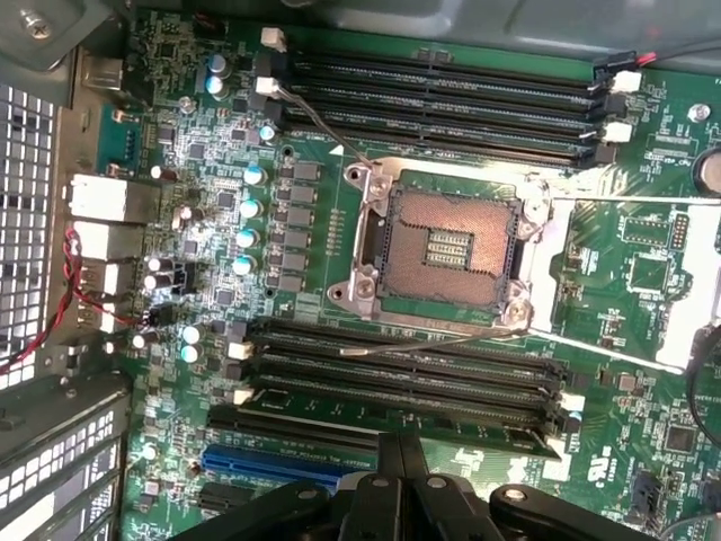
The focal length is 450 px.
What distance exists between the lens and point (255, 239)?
20.6 centimetres

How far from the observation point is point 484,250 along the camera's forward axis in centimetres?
20.3

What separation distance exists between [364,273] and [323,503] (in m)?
0.121

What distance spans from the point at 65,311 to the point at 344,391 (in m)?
0.129

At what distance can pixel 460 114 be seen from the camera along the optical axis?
0.648 feet

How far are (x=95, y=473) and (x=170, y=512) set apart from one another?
4.5cm

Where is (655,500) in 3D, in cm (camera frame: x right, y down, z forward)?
(14.1, 10.7, 20.9)

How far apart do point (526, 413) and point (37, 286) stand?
0.715 feet

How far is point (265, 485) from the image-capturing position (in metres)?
0.222

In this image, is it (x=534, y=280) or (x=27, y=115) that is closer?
(x=27, y=115)

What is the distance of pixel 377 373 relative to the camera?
0.693 feet

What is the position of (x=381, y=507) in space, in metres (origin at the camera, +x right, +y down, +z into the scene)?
(0.004, 0.047, 0.089)

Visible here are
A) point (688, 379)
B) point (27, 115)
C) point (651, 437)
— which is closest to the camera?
point (27, 115)

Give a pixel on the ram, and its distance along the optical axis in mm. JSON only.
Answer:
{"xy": [451, 419], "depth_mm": 206}

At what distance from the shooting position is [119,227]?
0.635 ft

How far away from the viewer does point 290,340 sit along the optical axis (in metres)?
0.213

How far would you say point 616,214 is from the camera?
200 mm

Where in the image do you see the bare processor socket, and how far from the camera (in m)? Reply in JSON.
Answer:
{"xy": [445, 248], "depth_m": 0.205}

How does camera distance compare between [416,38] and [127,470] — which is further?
[127,470]
